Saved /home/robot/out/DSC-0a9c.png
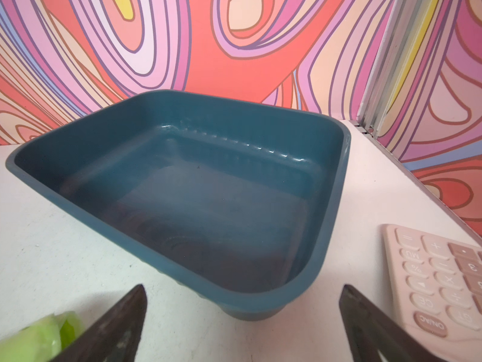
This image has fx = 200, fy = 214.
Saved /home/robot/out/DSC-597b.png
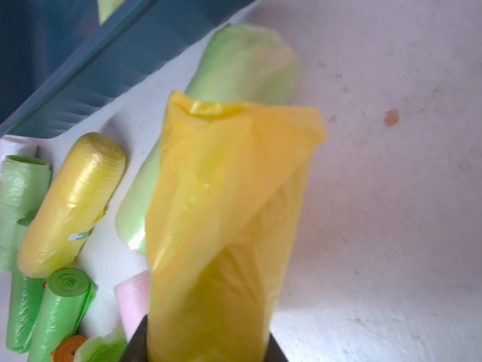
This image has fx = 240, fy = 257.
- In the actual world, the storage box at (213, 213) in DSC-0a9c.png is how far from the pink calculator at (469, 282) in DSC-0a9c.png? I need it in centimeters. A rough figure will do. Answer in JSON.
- {"value_cm": 23}
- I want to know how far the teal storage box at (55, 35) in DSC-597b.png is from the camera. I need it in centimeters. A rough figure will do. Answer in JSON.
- {"value_cm": 28}
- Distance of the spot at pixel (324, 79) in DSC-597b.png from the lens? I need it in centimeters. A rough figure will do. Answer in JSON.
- {"value_cm": 15}
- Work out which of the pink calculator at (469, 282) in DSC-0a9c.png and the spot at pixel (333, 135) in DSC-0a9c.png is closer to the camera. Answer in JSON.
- {"value": "pink calculator at (469, 282) in DSC-0a9c.png"}
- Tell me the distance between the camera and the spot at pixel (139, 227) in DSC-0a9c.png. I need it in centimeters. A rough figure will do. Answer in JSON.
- {"value_cm": 23}
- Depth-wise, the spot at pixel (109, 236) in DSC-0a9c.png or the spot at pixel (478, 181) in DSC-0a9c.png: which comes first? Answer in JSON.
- {"value": "spot at pixel (109, 236) in DSC-0a9c.png"}
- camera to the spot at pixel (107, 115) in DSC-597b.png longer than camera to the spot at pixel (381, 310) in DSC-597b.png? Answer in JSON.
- {"value": true}
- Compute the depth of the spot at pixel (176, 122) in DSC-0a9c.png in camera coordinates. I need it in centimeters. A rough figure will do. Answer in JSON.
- {"value_cm": 39}
